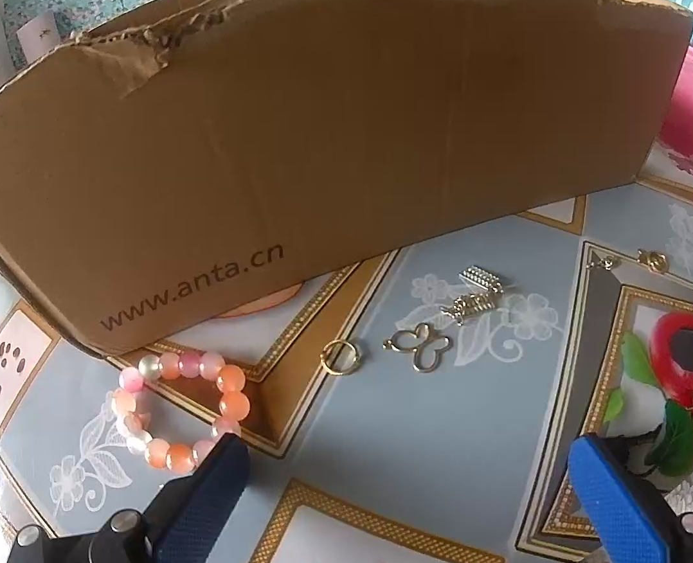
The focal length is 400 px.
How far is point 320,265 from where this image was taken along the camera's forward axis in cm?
15.6

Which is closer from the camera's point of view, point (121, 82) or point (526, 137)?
point (121, 82)

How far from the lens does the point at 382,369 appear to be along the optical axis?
13.1 cm

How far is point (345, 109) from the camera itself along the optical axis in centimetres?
11.0

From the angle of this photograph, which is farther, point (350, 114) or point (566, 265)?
point (566, 265)

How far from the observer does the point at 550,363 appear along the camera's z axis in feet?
0.404

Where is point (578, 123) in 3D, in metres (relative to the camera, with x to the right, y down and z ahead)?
(0.096, -0.073, 0.141)

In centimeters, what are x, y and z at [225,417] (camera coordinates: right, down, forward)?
(-4.1, 4.3, 12.1)

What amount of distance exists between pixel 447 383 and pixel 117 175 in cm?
12.2

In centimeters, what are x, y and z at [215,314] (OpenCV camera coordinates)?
(-5.3, 1.2, 15.4)

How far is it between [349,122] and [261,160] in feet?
0.093

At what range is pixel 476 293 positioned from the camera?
0.147 meters

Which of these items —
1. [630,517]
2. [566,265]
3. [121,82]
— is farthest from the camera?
[566,265]

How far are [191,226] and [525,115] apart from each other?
0.126 m

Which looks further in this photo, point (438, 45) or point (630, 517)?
point (438, 45)

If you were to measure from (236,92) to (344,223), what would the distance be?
0.214ft

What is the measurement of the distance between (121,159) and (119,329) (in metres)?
0.073

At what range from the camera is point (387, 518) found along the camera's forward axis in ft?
0.323

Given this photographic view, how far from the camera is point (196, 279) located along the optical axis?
138mm

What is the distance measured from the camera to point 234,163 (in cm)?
11.1

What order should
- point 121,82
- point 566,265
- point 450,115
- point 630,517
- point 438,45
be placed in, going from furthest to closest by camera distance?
1. point 566,265
2. point 450,115
3. point 438,45
4. point 121,82
5. point 630,517

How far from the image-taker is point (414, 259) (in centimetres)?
16.2

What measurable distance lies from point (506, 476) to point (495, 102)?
125 millimetres
